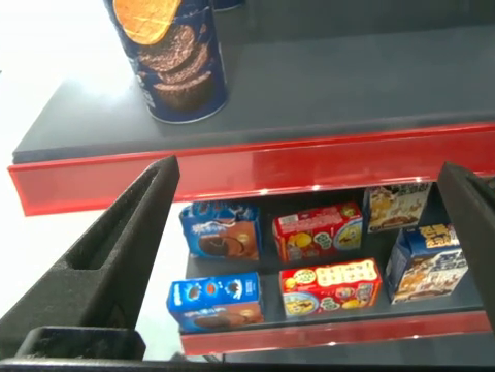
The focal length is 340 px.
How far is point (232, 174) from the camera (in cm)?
23.5
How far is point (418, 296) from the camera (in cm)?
52.7
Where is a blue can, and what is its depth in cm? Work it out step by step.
Position in the image: (171, 52)
Edges: (131, 64), (219, 49)
Size in the image = √((219 − 131)² + (64 − 49)²) = 89 px
True size ≈ 5.6 cm
Depth = focal length × true size ÷ size in the image = 340 × 5.6 ÷ 89 = 21.4 cm
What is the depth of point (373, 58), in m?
0.291
